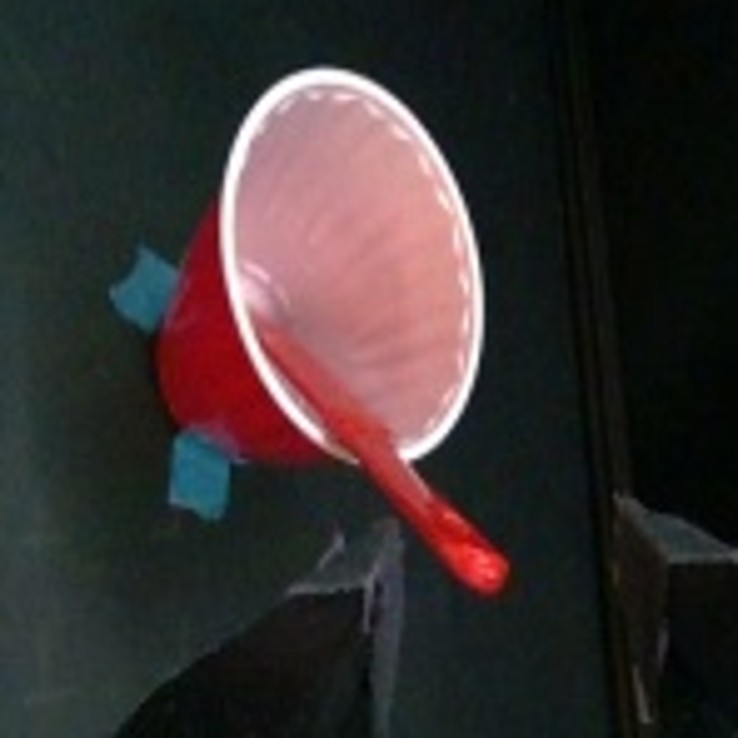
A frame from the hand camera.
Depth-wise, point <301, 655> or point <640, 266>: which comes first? Point <301, 655>.
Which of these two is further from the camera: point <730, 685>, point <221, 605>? Point <221, 605>.
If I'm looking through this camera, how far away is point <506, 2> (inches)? 20.5 inches.
